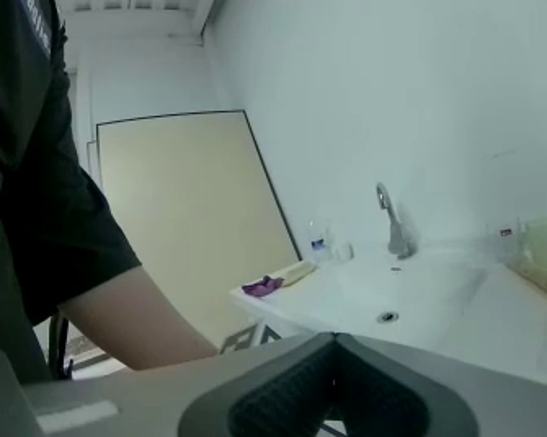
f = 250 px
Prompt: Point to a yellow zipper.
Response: I can't spot any yellow zipper.

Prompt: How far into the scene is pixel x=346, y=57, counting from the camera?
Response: Estimated at 31.0 inches.

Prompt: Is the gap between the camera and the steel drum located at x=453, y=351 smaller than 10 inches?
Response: I don't see the steel drum anywhere in the frame.

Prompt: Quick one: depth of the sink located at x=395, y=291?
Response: 27.0 inches or so.

